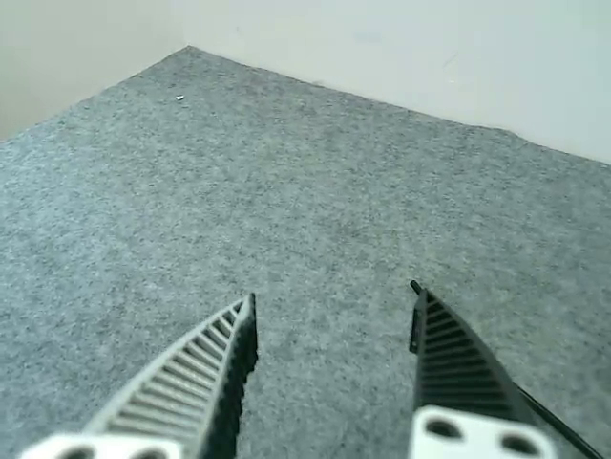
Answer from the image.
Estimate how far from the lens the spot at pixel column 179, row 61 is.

roughly 0.499 m

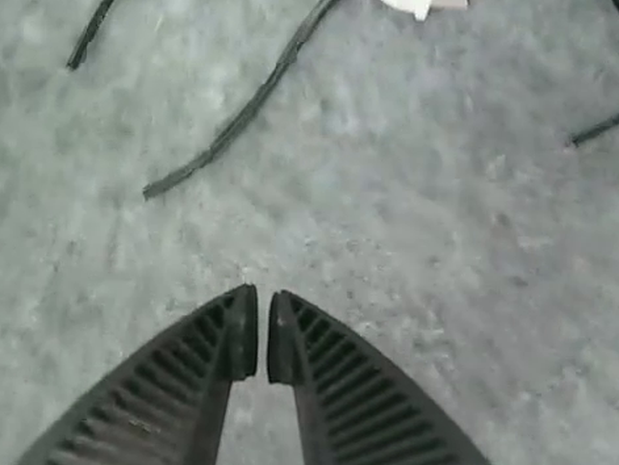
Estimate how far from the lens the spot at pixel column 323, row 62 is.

roughly 0.243 m

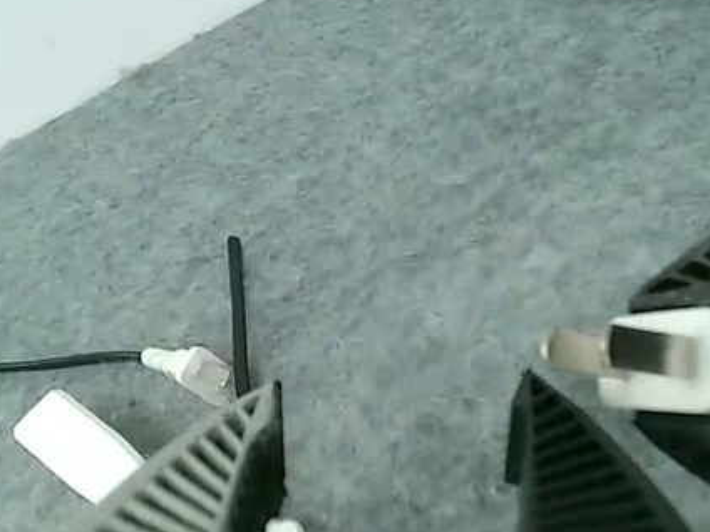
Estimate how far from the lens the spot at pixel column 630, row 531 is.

roughly 0.082 m

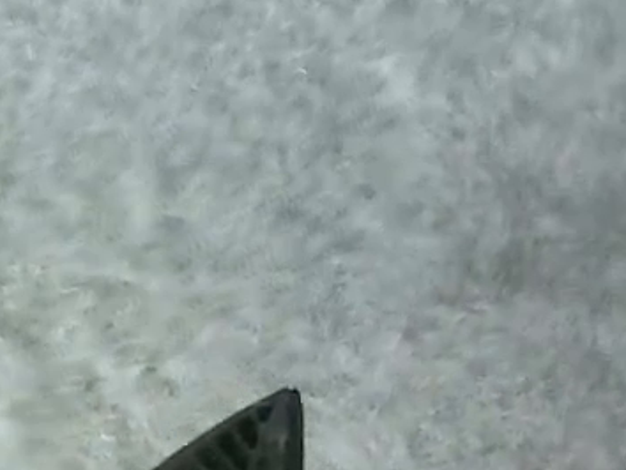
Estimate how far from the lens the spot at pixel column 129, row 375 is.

roughly 0.195 m

